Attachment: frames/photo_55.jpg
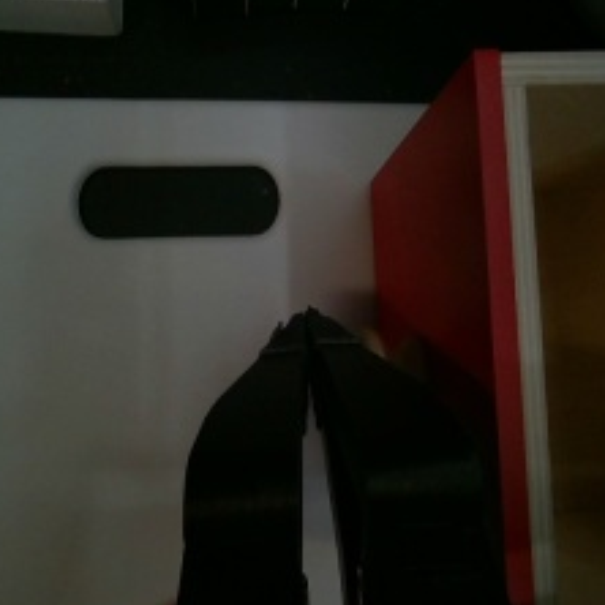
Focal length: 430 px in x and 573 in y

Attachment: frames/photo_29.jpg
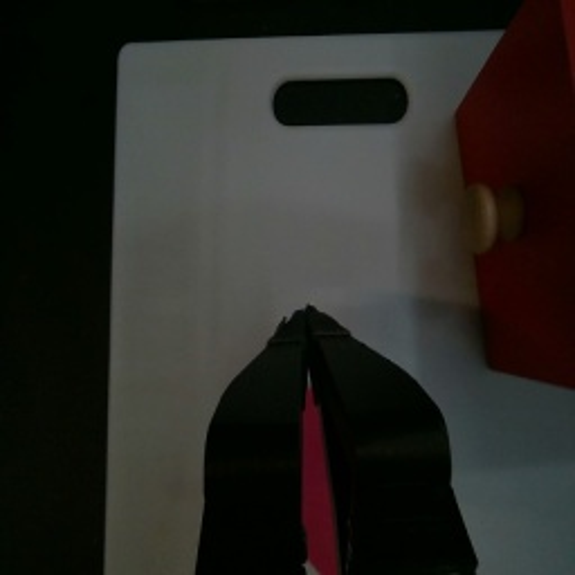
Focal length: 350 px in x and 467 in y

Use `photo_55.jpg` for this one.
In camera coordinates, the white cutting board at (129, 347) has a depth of 0.174m.
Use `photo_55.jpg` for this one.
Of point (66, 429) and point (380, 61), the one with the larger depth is point (380, 61).
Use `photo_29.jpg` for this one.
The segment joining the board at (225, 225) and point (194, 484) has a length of 0.119m.
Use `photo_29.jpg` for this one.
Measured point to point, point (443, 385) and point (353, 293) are 0.066m apart.
